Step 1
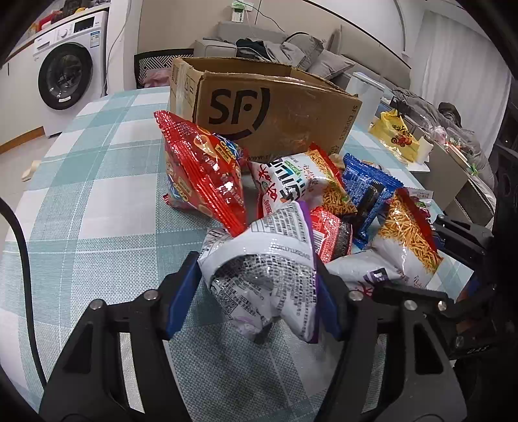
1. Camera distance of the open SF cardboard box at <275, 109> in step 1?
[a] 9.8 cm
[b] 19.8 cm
[b] 19.8 cm
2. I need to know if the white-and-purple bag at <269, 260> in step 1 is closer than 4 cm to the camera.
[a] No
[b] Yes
[a] No
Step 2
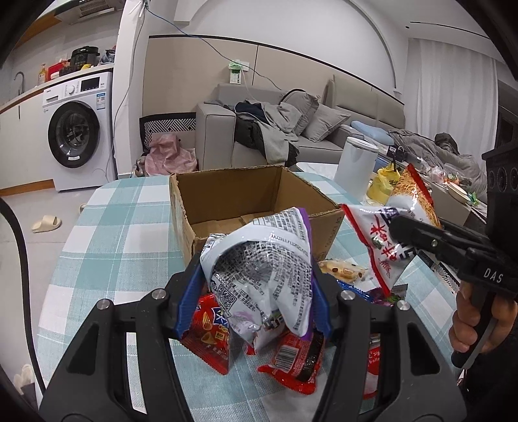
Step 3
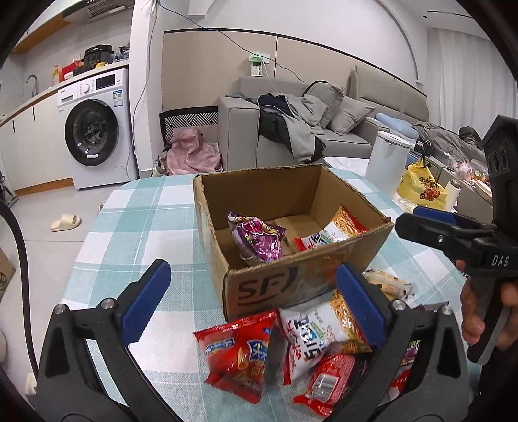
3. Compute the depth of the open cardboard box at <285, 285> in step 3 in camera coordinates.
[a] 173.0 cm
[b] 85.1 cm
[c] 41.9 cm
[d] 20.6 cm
[d] 20.6 cm
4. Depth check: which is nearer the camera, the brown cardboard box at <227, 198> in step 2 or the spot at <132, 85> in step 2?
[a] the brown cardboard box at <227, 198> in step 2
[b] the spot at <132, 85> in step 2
[a] the brown cardboard box at <227, 198> in step 2
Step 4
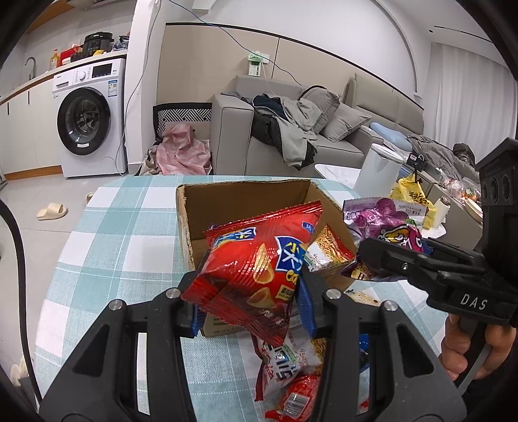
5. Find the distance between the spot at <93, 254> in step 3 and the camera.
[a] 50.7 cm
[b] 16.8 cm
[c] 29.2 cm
[c] 29.2 cm
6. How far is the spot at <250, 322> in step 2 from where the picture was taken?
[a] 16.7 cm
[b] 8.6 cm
[b] 8.6 cm
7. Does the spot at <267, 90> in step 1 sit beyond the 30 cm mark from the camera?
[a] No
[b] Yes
[a] No
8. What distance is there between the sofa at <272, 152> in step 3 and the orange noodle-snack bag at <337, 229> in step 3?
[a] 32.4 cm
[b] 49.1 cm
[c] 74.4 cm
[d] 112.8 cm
[d] 112.8 cm
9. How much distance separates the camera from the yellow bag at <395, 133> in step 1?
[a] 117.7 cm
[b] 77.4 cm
[b] 77.4 cm
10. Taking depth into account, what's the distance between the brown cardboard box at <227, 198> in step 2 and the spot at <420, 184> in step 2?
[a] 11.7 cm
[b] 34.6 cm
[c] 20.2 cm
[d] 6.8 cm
[b] 34.6 cm
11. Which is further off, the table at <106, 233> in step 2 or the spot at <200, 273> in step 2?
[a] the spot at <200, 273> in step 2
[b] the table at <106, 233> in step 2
[b] the table at <106, 233> in step 2
